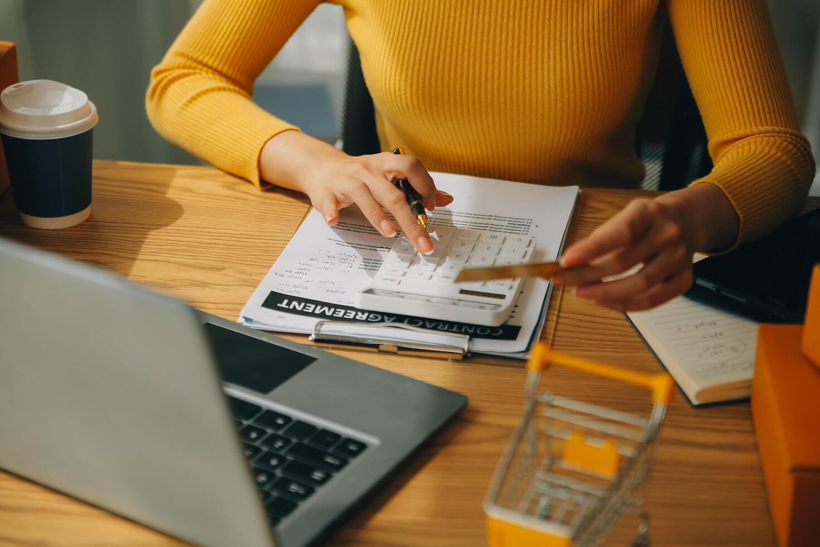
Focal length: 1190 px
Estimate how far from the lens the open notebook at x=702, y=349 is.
78.4 centimetres
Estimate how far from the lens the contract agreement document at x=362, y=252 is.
91.4 centimetres
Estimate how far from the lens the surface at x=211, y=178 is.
105.2 centimetres
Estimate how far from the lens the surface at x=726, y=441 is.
72.4 centimetres
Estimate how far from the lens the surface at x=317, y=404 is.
73.5 centimetres
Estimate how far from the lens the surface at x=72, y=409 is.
63.9 centimetres
